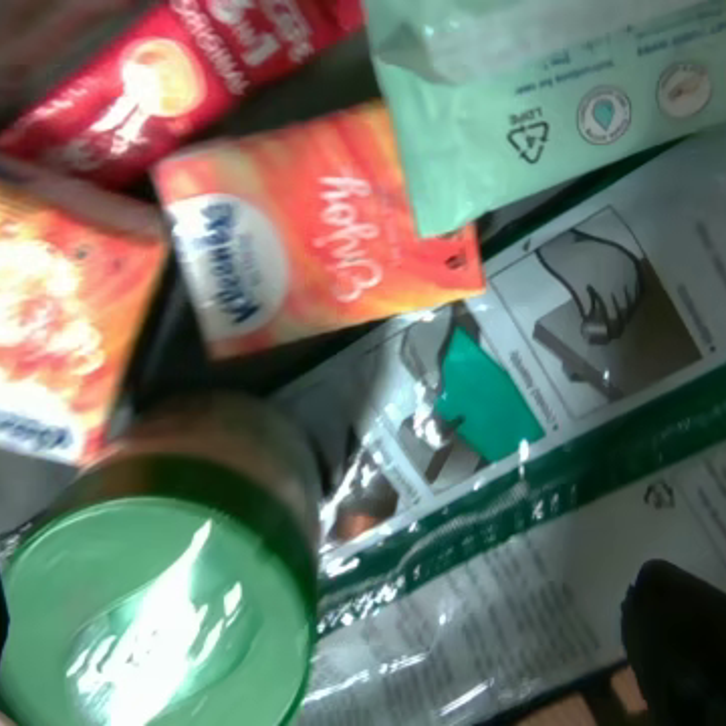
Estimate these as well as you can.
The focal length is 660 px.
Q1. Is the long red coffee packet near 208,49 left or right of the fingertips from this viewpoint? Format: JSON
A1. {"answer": "left"}

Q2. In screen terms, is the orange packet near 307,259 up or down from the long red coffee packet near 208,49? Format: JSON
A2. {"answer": "down"}

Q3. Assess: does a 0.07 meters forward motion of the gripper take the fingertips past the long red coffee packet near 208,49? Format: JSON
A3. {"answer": false}

